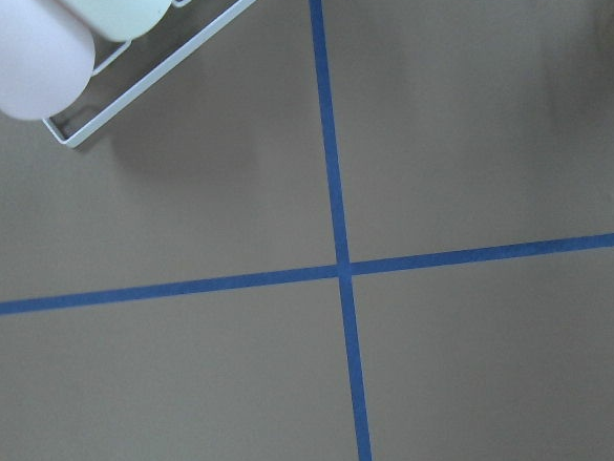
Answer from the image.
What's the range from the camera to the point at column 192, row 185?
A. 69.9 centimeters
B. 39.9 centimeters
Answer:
B
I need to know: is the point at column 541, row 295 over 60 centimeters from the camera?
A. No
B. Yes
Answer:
A
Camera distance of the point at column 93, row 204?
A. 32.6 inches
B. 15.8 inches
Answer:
B
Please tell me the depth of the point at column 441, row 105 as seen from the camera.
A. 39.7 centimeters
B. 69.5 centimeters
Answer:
A
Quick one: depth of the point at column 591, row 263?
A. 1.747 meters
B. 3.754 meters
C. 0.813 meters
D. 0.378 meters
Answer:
D
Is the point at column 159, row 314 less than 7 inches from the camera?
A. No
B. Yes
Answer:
A
